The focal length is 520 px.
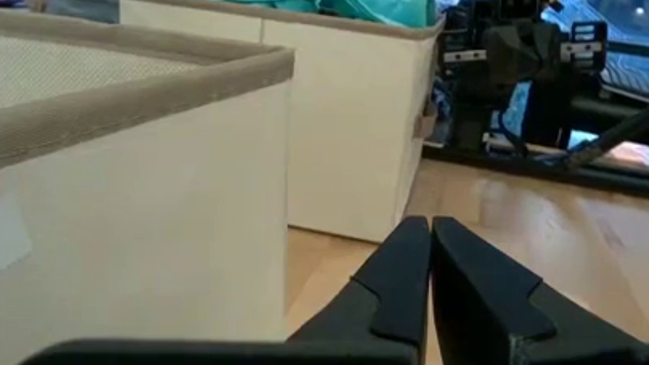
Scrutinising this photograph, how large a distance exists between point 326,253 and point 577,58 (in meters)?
0.363

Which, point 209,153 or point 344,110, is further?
point 344,110

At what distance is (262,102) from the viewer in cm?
18.6

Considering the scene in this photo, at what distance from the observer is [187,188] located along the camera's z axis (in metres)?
0.167

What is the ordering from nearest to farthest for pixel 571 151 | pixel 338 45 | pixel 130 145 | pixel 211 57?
pixel 130 145 → pixel 211 57 → pixel 338 45 → pixel 571 151

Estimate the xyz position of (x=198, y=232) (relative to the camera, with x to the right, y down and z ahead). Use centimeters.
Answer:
(-4.2, 1.7, 18.2)

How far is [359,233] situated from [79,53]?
0.339 m

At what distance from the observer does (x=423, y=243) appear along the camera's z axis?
3.50 inches

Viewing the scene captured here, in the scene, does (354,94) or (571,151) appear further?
(571,151)

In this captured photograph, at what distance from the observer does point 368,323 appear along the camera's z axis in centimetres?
6.4

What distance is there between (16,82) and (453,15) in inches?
18.50

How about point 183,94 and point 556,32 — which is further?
point 556,32

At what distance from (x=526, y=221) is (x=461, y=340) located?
539 mm

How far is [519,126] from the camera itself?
891mm

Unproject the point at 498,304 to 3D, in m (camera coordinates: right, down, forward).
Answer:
(0.023, 0.016, 0.066)

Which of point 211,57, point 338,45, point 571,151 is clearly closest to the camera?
point 211,57

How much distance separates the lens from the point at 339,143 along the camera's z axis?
47.3 cm

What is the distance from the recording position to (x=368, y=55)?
1.437ft

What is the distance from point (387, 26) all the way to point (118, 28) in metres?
0.270

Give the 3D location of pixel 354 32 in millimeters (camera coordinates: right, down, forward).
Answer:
(26, -127, 435)

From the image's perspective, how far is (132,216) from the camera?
148mm

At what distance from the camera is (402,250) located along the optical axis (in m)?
0.086

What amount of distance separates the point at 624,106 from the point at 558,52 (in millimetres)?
377
